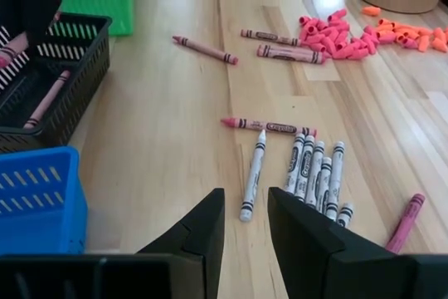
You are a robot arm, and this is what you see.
**Question:** up or down in the image to move the gripper away from the black basket @ (3, 92)?
**Answer:** Down

**Question:** Judging by the picture, is the gripper right of the black basket @ (3, 92) or left of it?
**Answer:** Right

**Question:** Hey, the gripper's getting a bit close to the magenta crayon @ (403, 228) — which way should it scoot sideways to line up?
**Answer:** Right

**Question:** Approaching the magenta crayon @ (403, 228): gripper down or up in the image?
**Answer:** Down

